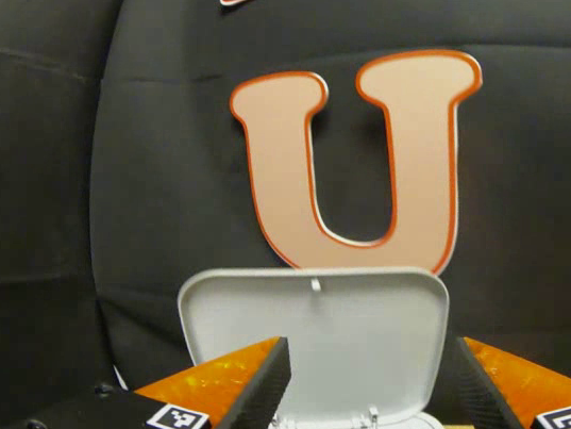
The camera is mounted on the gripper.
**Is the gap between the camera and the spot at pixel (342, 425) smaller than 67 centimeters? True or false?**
true

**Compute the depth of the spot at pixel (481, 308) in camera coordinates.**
36.1 centimeters

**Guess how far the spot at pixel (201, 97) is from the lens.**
55.2 centimeters

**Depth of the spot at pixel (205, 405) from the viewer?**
9.1 centimeters

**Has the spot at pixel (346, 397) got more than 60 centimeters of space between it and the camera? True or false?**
false

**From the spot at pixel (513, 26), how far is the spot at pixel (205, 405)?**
48.0 centimeters

